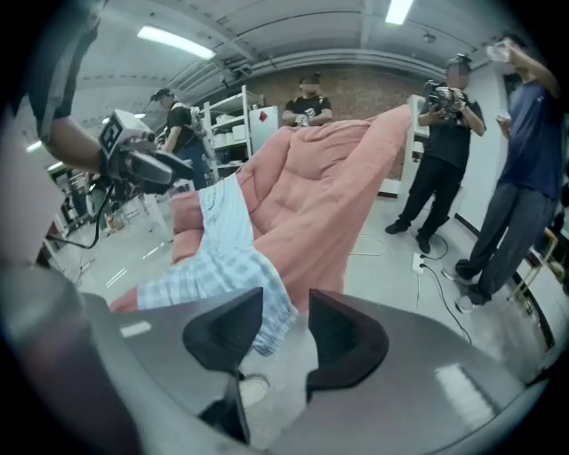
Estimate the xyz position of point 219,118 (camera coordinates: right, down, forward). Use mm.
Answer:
(-1340, -2065, 2089)

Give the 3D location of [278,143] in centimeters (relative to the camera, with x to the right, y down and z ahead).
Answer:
(-3.8, -36.7, 56.7)

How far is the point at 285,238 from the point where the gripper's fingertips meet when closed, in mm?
67

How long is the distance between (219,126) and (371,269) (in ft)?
10.853

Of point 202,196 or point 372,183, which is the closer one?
point 372,183

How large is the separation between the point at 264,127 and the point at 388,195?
259.9cm

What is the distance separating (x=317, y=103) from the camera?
1.131m

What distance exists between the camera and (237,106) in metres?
2.153

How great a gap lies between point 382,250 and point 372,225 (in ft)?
1.434

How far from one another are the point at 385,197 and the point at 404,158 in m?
0.828

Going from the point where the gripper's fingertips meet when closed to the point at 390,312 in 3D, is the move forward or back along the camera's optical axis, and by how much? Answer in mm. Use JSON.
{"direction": "back", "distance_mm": 52}

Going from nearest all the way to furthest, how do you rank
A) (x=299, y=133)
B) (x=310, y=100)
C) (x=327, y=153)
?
(x=327, y=153) < (x=299, y=133) < (x=310, y=100)

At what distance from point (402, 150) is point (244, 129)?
2.867 meters

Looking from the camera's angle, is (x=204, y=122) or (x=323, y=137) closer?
(x=323, y=137)

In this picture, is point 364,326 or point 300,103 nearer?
point 364,326

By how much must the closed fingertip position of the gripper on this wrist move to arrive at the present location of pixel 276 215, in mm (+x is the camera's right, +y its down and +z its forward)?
(-37, -83, 430)

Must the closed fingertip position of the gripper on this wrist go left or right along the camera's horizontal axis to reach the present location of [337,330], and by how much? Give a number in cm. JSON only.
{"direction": "right", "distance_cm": 4.1}

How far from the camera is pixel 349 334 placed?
6.3 cm

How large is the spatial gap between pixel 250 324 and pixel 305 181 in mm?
463

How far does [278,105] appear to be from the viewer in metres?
2.184

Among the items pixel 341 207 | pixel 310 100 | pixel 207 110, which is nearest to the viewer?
pixel 341 207

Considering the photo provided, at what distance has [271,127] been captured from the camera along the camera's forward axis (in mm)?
1920

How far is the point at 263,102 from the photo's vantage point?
7.205 feet

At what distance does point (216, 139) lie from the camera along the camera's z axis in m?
2.320

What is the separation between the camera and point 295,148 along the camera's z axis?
0.508 meters

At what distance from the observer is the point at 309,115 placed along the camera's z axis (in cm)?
114.4

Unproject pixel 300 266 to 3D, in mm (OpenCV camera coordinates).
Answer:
(15, 51, 152)
